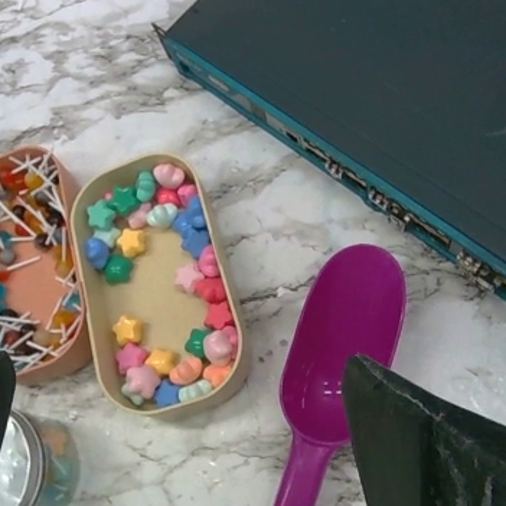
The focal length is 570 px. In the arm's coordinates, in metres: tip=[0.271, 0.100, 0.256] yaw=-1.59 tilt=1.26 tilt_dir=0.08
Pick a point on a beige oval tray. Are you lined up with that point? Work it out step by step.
Beige oval tray: at (170, 313)
Going straight down, the gripper lands at: (291, 451)
Gap right in the picture ≈ -0.086 m
Gap up in the picture ≈ 0.105 m
Picture right, in the arm's axes = (cos(yaw), sin(yaw)) = (cos(-1.59), sin(-1.59)) = (-0.019, -1.000)
Picture up, in the arm's axes = (-sin(yaw), cos(yaw)) = (1.000, -0.019)
Move = gap right × picture right + gap up × picture up = -0.086 × (-0.019, -1.000) + 0.105 × (1.000, -0.019) = (0.107, 0.084) m
Goal = tip + move = (0.271, 0.100) + (0.107, 0.084) = (0.378, 0.184) m
Length of the move = √(0.107² + 0.084²) = 0.136 m
Lined up (within 0.02 m)? 0.136 ≥ 0.02, so no
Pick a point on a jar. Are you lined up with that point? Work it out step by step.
Jar: at (36, 476)
Going straight down, the gripper lands at: (291, 451)
Gap right in the picture ≈ -0.157 m
Gap up in the picture ≈ -0.011 m
Picture right, in the arm's axes = (cos(yaw), sin(yaw)) = (cos(-1.59), sin(-1.59)) = (-0.019, -1.000)
Picture up, in the arm's axes = (-sin(yaw), cos(yaw)) = (1.000, -0.019)
Move = gap right × picture right + gap up × picture up = -0.157 × (-0.019, -1.000) + (-0.011) × (1.000, -0.019) = (-0.008, 0.157) m
Goal = tip + move = (0.271, 0.100) + (-0.008, 0.157) = (0.263, 0.257) m
Length of the move = √((-0.008)² + 0.157²) = 0.157 m
Lined up (within 0.02 m)? 0.157 ≥ 0.02, so no
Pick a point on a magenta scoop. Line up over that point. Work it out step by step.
Magenta scoop: at (356, 299)
Going straight down, the gripper lands at: (291, 451)
Gap right in the picture ≈ 0.047 m
Gap up in the picture ≈ 0.087 m
Picture right, in the arm's axes = (cos(yaw), sin(yaw)) = (cos(-1.59), sin(-1.59)) = (-0.019, -1.000)
Picture up, in the arm's axes = (-sin(yaw), cos(yaw)) = (1.000, -0.019)
Move = gap right × picture right + gap up × picture up = 0.047 × (-0.019, -1.000) + 0.087 × (1.000, -0.019) = (0.086, -0.049) m
Goal = tip + move = (0.271, 0.100) + (0.086, -0.049) = (0.357, 0.051) m
Length of the move = √(0.086² + (-0.049)²) = 0.099 m
Lined up to begin with (within 0.02 m)? 0.099 ≥ 0.02, so no
